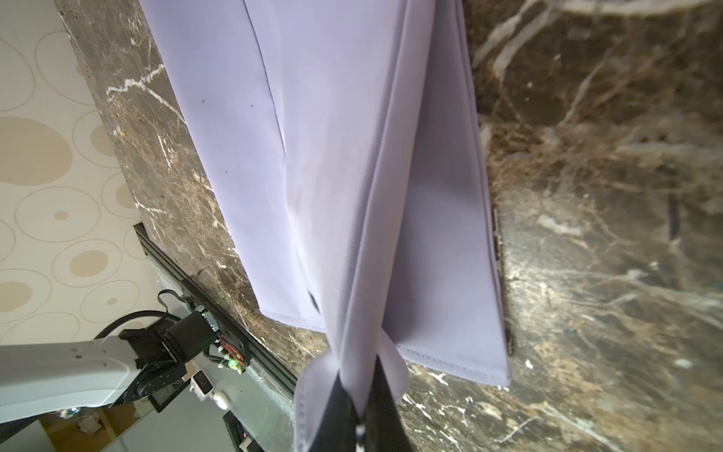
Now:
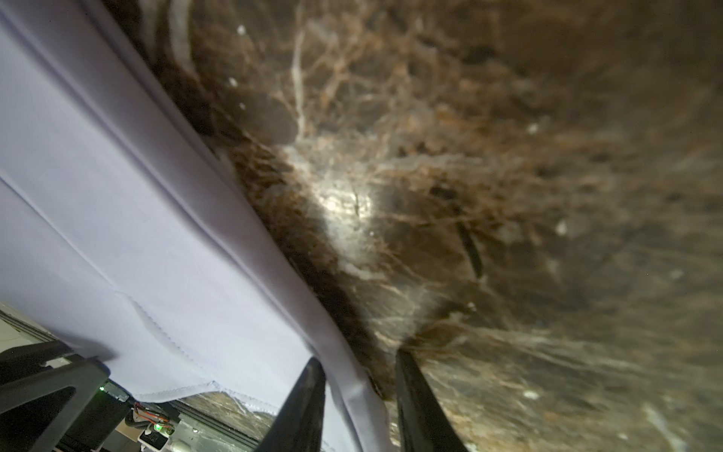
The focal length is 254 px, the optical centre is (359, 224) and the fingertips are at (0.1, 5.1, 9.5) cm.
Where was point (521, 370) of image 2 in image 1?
[681, 334]
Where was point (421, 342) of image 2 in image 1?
[585, 296]
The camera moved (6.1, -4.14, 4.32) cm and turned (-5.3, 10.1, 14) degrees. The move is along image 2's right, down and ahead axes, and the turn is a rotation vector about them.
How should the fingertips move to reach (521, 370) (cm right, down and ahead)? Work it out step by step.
In image 1: (681, 334)
Lens distortion: small
Without the rotation = (681, 334) rotated by (5.3, -10.1, -14) degrees = (591, 231)
Disparity in y = 231 - 370 = -139 px
Pixels from centre = 231 - 224 = 7 px
Depth = (focal length * move down - pixels from centre * move ahead) / disparity = (254 * (-4.14) - 7 * 4.32) / (-139) = (-1051.56 - 30.24) / (-139) = -1081.8 / (-139) = 7.8 cm
Right of the camera ≈ 5.0 cm
Down from the camera ≈ 4.2 cm
Offset = (right, down, depth) - fingertips = (5.0, 4.2, 7.8) - (0.1, 5.1, 9.5) = (4.9, -0.9, -1.7) cm
If I closed now, would that point be between the fingertips? maybe
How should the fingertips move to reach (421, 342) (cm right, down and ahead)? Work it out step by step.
In image 1: (585, 296)
Lens distortion: small
Without the rotation = (585, 296) rotated by (5.3, -10.1, -14) degrees = (520, 220)
Disparity in y = 220 - 342 = -122 px
Pixels from centre = 220 - 224 = -4 px
Depth = (focal length * move down - pixels from centre * move ahead) / disparity = (254 * (-4.14) - (-4) * 4.32) / (-122) = (-1051.56 - (-17.28)) / (-122) = -1034.28 / (-122) = 8.5 cm
Right of the camera ≈ 2.1 cm
Down from the camera ≈ 3.7 cm
Offset = (right, down, depth) - fingertips = (2.1, 3.7, 8.5) - (0.1, 5.1, 9.5) = (2.0, -1.4, -1.0) cm
If I closed now, would that point be between the fingertips? maybe
